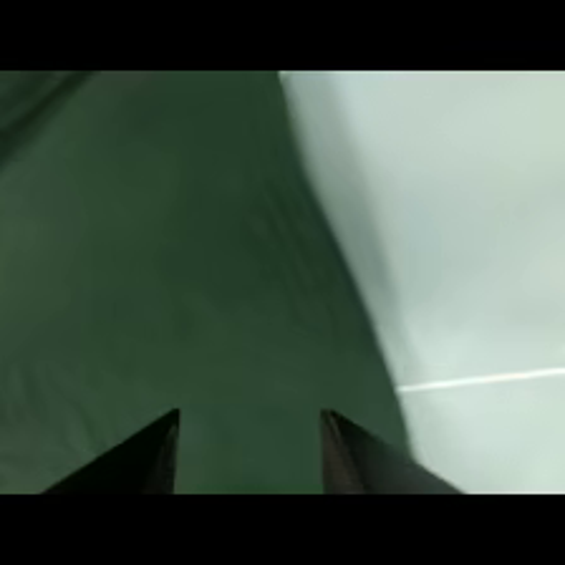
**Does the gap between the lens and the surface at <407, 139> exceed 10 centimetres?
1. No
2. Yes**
2

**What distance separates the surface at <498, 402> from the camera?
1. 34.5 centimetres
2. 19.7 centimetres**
2

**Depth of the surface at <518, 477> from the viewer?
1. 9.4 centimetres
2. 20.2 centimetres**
2

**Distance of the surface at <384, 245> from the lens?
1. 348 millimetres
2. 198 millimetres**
2

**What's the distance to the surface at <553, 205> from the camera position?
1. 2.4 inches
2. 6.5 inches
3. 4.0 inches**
2

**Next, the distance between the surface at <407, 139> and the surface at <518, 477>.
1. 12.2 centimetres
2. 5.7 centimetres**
1

